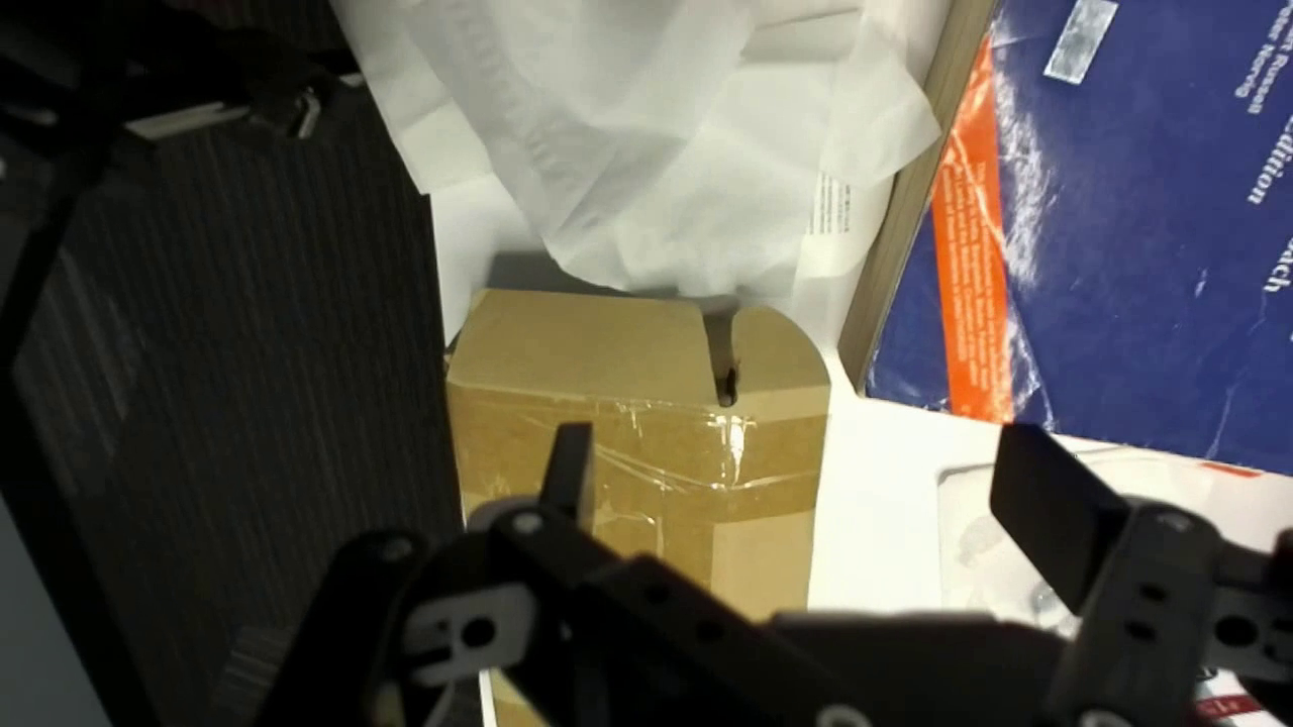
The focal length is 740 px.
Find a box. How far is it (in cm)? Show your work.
Location: (647, 454)
Endpoints: (450, 429), (819, 469)
Size in the image = sqrt((819 - 450)**2 + (469 - 429)**2) = 371 px
Actual size ~ 15.6 cm
Distance from the camera = focal length * actual size / size in the image = 740 * 15.6 / 371 = 31.1 cm
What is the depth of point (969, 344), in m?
0.295
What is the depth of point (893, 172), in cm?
29.1
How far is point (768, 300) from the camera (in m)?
0.302
